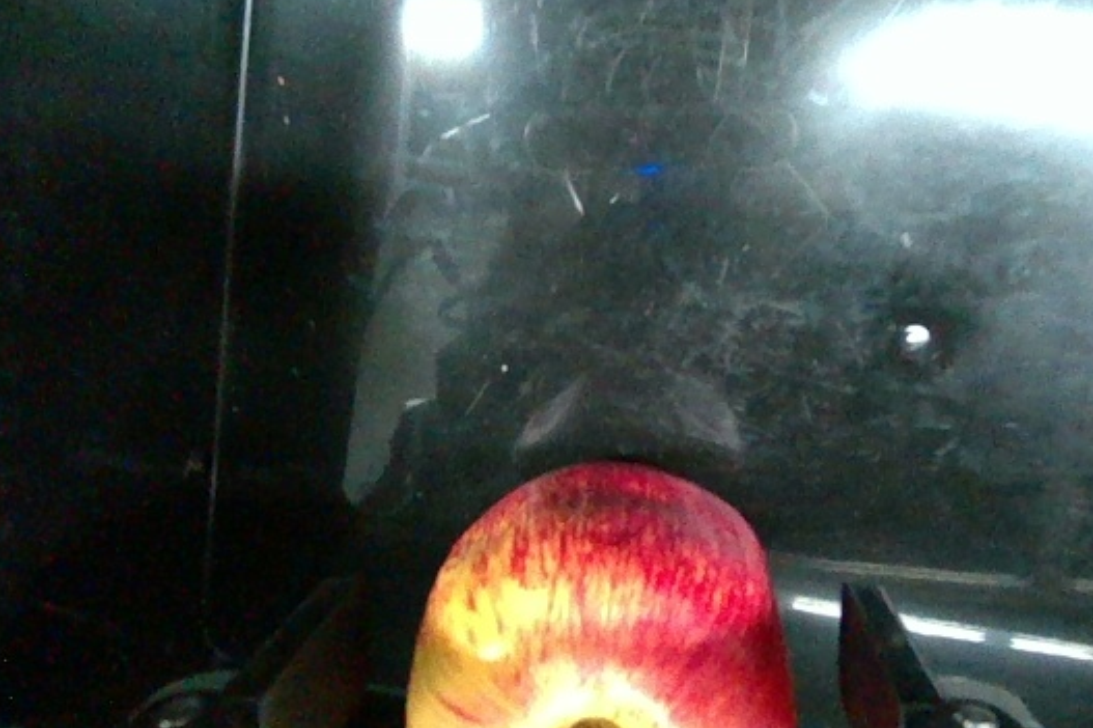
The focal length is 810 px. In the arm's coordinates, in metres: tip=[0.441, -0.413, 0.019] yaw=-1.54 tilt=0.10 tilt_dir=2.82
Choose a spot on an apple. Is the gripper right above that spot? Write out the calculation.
Apple: at (602, 666)
Going straight down, the gripper lands at: (603, 628)
Offset right in the image ≈ 0.005 m
Offset up in the image ≈ 0.021 m (as if seen from straight overhead; perspective puts the point's pixel below the landing spot)
Image right, in the arm's axes = (cos(yaw), sin(yaw)) = (cos(-1.54), sin(-1.54)) = (0.031, -1.000)
Image up, in the arm's axes = (-sin(yaw), cos(yaw)) = (1.000, 0.031)
Move = offset right · image right + offset up · image up = 0.005 · (0.031, -1.000) + 0.021 · (1.000, 0.031) = (0.021, -0.004) m
Target = tip + move = (0.441, -0.413) + (0.021, -0.004) = (0.462, -0.417) m
Distance to move = √(0.021² + (-0.004)²) = 0.021 m
Lined up (within 0.02 m)? 0.021 ≥ 0.02, so no
